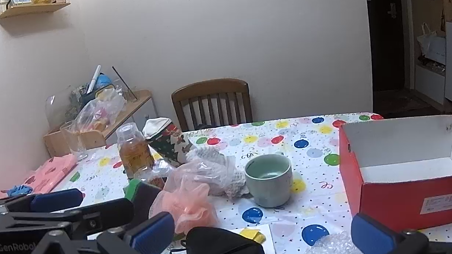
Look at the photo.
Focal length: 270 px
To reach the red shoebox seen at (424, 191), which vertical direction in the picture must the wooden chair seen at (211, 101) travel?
down

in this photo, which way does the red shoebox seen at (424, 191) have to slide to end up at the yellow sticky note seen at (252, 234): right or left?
left

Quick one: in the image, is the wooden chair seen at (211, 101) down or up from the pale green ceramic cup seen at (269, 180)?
up

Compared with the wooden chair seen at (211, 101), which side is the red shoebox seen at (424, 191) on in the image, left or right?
right

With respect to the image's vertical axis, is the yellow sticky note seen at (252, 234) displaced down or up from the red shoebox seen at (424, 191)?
down

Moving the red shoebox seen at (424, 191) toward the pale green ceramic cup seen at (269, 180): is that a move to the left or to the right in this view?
left

